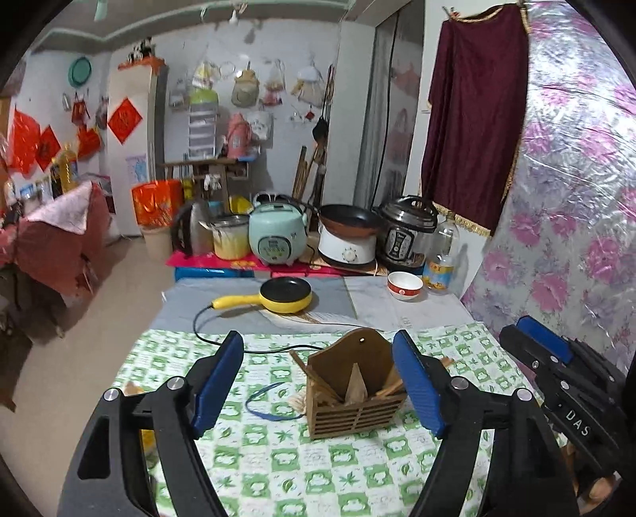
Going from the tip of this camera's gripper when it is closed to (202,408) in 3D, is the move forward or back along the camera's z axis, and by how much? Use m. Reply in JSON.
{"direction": "back", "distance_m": 0.059}

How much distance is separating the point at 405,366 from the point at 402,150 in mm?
2509

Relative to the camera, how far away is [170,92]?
1535 mm

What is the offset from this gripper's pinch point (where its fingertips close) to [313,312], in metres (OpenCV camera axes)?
(-0.018, 0.084, 0.559)

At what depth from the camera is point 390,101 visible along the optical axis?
6.074 ft

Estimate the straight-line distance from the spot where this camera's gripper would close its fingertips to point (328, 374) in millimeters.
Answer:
239

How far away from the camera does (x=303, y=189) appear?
2279 millimetres

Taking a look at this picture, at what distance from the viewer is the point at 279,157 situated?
2151mm

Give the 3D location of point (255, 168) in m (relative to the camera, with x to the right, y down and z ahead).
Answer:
(-0.617, -0.988, 2.160)

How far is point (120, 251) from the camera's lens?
175.5 cm

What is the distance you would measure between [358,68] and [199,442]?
8.227 feet

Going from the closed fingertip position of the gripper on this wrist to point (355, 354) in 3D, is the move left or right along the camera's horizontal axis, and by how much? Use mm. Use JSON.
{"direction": "right", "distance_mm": 52}

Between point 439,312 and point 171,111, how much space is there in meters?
2.637

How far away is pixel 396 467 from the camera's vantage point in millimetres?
287

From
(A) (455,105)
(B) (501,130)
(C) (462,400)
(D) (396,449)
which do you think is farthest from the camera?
(A) (455,105)

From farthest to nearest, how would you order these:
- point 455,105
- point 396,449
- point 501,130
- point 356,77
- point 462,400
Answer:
point 356,77 → point 455,105 → point 501,130 → point 396,449 → point 462,400

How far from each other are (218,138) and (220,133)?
56 millimetres

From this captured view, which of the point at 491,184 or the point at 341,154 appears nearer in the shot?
the point at 491,184

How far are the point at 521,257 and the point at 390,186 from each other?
196.8cm

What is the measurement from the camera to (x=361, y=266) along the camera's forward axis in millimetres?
909

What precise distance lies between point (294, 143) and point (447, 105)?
1.614m

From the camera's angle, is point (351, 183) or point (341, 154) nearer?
point (341, 154)

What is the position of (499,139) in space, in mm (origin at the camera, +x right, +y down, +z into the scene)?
(556, -405, 517)

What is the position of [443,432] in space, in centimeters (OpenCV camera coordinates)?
(4.3, 5.6, 6.3)

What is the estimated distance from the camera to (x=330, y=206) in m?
0.959

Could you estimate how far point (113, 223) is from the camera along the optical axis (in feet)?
6.022

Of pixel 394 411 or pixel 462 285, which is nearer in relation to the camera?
pixel 394 411
